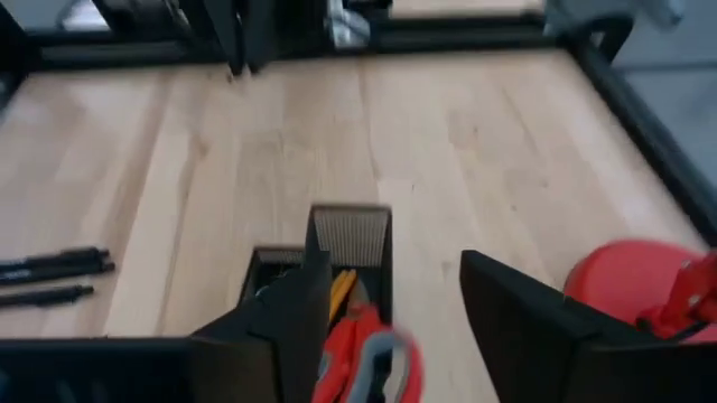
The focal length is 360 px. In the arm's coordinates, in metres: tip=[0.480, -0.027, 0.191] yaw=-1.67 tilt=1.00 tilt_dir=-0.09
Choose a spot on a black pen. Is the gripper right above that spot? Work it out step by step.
Black pen: at (58, 296)
Spot straight below the gripper: (375, 386)
Gap right in the image ~ -0.258 m
Gap up in the image ~ 0.062 m
Image right, in the arm's axes = (cos(yaw), sin(yaw)) = (cos(-1.67), sin(-1.67)) = (-0.099, -0.995)
Image up, in the arm's axes = (-sin(yaw), cos(yaw)) = (0.995, -0.099)
Move = gap right * image right + gap up * image up = -0.258 * (-0.099, -0.995) + 0.062 * (0.995, -0.099) = (0.087, 0.251) m
Target = tip + move = (0.480, -0.027) + (0.087, 0.251) = (0.567, 0.224) m
Distance to move = sqrt(0.087**2 + 0.251**2) = 0.266 m
Lined up (within 0.02 m)? 0.266 >= 0.02, so no
